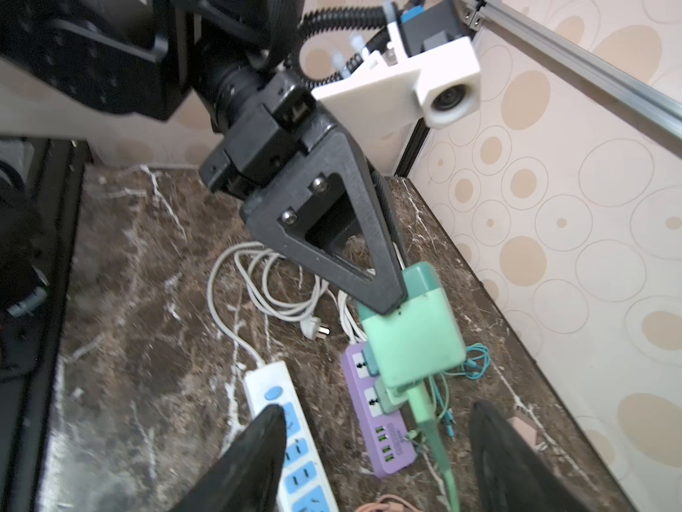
**With fingertips that can travel 0.5 meters in a straight line, would the gripper manage to reach the white power strip at pixel (296, 443)? Format: JSON**
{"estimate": true}

**Is the Euclidean distance from the gripper fingertips to the purple power strip at pixel (383, 443) at most 0.7 meters? Format: JSON**
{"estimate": true}

